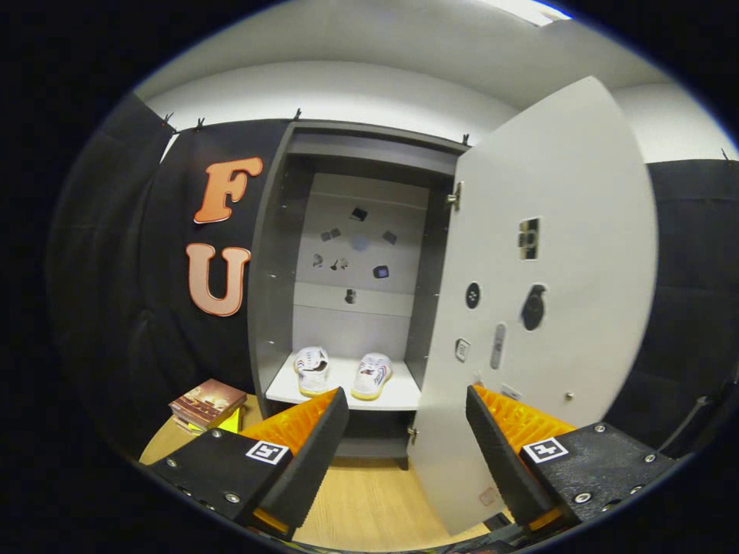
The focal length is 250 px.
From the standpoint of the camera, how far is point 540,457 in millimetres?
46

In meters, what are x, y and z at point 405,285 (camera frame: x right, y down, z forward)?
(0.106, 0.027, 0.744)

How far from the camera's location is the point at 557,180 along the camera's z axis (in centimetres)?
18.7

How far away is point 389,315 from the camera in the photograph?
0.742m

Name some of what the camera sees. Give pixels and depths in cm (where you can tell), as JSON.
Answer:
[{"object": "grey shoe cabinet", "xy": [272, 254], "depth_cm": 48.9}, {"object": "wooden floor", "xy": [366, 501]}]

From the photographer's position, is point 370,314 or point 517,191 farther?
point 370,314

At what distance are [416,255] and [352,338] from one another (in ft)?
1.133

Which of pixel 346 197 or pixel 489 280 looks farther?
pixel 346 197

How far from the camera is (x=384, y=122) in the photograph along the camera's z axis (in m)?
1.030

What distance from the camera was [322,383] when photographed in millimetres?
471

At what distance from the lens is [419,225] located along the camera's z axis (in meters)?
0.742

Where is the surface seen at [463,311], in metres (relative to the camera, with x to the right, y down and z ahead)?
(0.142, 0.059, 0.359)

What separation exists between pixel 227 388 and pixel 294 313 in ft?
1.388

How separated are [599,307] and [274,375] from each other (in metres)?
0.608

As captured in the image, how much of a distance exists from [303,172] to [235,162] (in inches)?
18.51

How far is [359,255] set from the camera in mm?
735

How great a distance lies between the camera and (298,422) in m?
0.098
